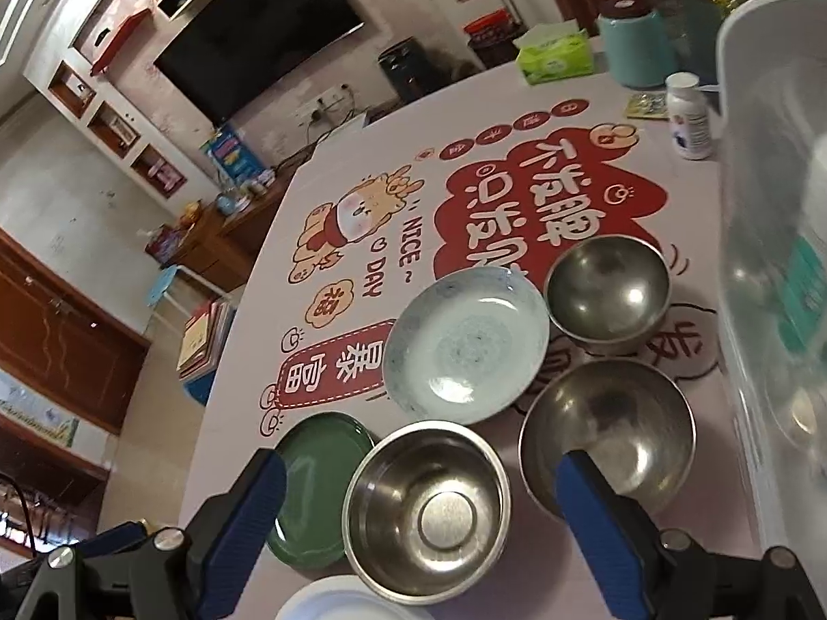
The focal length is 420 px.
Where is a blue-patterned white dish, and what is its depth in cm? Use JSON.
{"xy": [466, 347], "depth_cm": 41.8}
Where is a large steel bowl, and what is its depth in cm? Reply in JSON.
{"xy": [622, 412], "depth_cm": 26.2}
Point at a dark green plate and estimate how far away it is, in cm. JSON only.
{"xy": [322, 451], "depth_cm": 43.8}
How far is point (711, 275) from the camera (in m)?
0.316
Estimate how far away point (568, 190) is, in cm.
46.5
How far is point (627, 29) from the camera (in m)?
0.422
